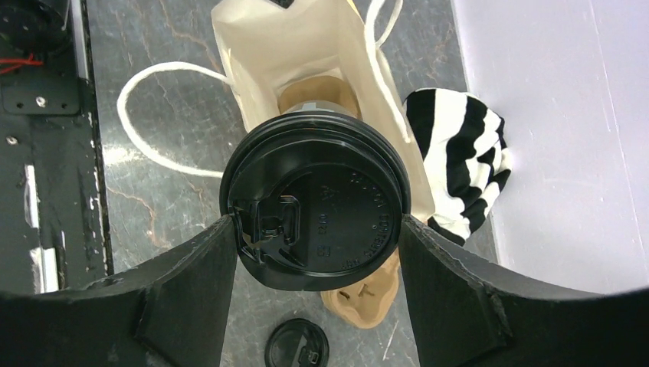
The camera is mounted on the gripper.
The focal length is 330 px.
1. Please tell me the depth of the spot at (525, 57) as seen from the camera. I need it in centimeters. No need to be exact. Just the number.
66
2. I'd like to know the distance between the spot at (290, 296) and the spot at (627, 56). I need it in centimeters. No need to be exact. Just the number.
65
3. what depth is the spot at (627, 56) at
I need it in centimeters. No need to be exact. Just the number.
53
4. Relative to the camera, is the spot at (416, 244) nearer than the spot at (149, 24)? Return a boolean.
True
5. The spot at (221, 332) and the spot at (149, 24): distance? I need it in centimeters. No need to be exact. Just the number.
48
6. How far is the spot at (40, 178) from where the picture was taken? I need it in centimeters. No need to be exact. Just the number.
38
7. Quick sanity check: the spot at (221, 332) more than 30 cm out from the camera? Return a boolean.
False
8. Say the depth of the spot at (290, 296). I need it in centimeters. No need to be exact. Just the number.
50
